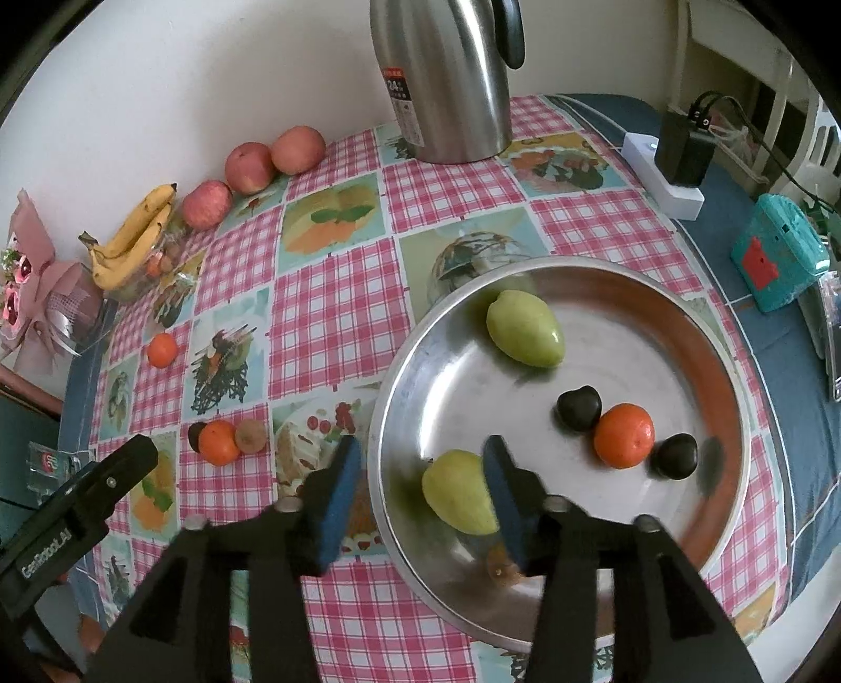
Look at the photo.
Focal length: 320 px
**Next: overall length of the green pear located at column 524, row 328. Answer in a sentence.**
The overall length of the green pear located at column 524, row 328 works out to 5.1 cm.

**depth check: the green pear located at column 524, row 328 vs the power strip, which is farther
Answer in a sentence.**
Depth comparison of the green pear located at column 524, row 328 and the power strip: the farther is the power strip.

